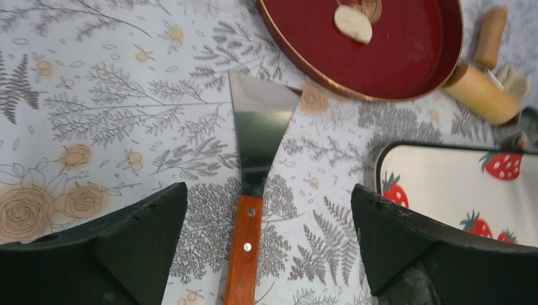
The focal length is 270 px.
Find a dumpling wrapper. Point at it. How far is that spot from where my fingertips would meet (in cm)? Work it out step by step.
Where the fingertips would meet: pixel (266, 189), depth ~ 14.9 cm
Dumpling wrapper: pixel (352, 21), depth ~ 33.7 cm
Ahead = object depth - fingertip depth = 33.7 - 14.9 = 18.8 cm
Right of the fingertips ~ 10.4 cm
Down from the fingertips ~ -18.5 cm
Total distance = sqrt(ahead**2 + right**2 + down**2) = sqrt(18.8**2 + 10.4**2 + (-18.5)**2) = 28.4 cm
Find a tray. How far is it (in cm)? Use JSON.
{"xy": [465, 185], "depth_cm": 34.7}
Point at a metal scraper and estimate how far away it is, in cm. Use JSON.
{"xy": [264, 100], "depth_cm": 28.9}
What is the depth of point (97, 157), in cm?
23.2
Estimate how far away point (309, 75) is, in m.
0.31
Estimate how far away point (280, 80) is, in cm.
30.0
